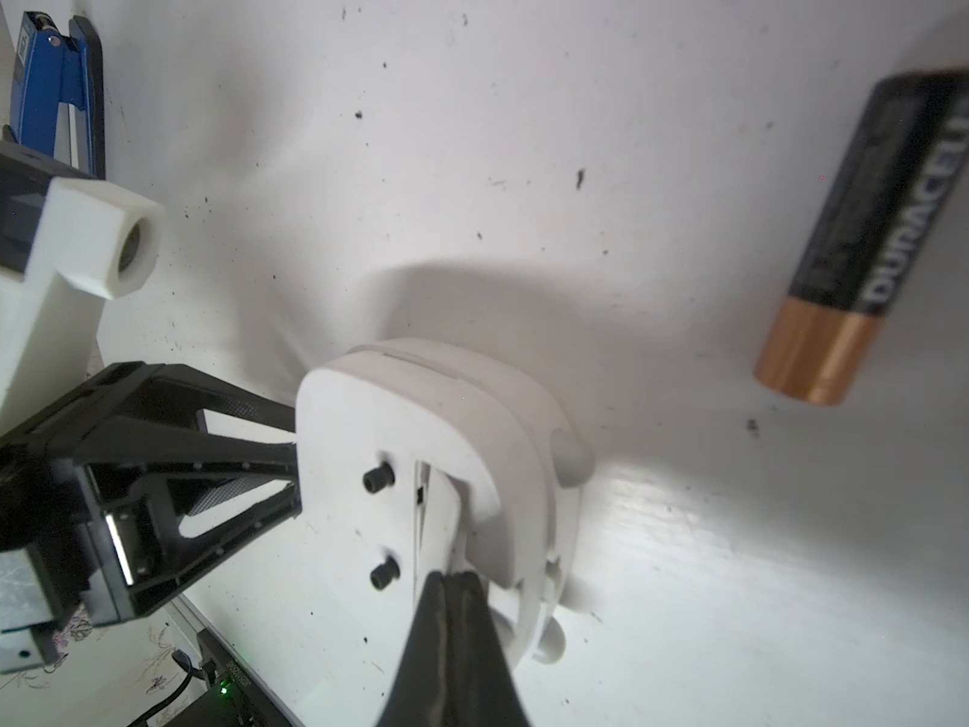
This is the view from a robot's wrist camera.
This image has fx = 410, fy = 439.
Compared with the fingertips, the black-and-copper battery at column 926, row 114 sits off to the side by 7 cm right.
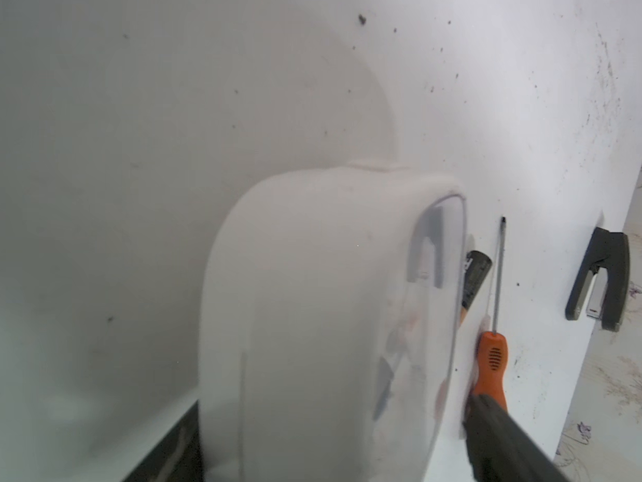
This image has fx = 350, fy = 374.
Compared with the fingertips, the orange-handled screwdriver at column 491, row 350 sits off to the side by 10 cm right.
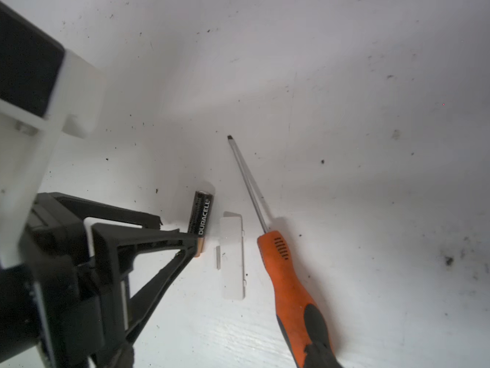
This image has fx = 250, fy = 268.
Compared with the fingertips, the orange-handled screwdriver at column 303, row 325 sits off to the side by 5 cm right.
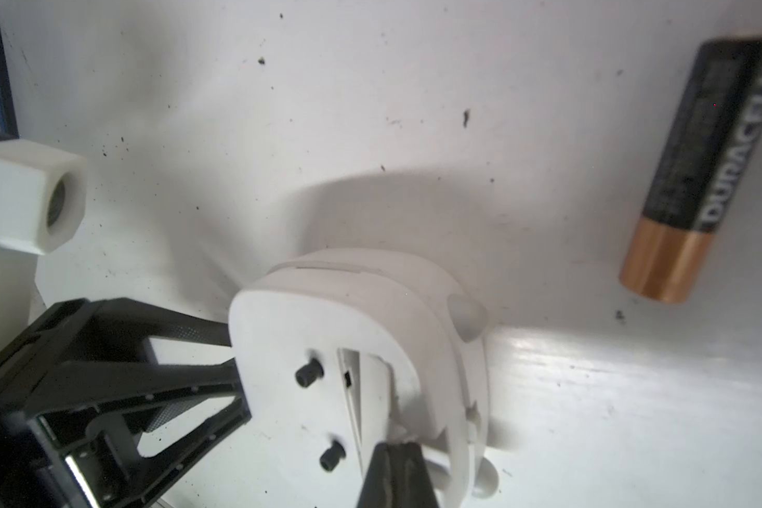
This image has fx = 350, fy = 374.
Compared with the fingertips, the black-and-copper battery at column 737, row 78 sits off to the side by 6 cm right.
